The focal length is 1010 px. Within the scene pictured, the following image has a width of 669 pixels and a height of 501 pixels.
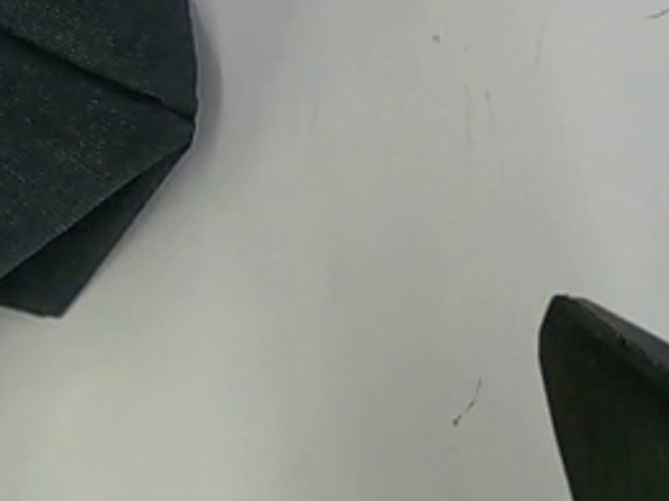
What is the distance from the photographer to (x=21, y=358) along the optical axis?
0.487 m

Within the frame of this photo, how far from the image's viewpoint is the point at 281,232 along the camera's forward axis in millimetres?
495

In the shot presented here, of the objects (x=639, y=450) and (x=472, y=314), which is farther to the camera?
(x=472, y=314)

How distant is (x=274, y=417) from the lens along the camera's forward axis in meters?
0.464

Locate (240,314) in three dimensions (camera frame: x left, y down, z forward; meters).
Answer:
(0.045, 0.030, 0.483)

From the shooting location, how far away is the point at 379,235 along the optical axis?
489 mm

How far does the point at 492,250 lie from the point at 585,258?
4.2cm

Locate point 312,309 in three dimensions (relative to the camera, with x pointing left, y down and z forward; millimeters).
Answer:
(11, 27, 480)

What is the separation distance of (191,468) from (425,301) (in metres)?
0.132

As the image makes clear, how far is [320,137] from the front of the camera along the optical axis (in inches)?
20.05

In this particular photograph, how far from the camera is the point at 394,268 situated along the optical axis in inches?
18.99

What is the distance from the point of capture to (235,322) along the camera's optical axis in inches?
18.97

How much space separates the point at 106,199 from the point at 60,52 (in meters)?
0.094

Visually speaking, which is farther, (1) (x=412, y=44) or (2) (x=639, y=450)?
(1) (x=412, y=44)

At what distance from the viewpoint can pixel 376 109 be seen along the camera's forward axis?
0.511 meters

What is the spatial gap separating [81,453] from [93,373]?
3.8 cm

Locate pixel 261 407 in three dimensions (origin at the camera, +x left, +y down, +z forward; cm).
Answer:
(3.4, 7.2, 46.7)

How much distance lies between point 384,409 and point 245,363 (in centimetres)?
6.8

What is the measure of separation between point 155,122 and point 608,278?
21.6 cm

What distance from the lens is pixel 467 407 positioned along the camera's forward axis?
0.457 metres
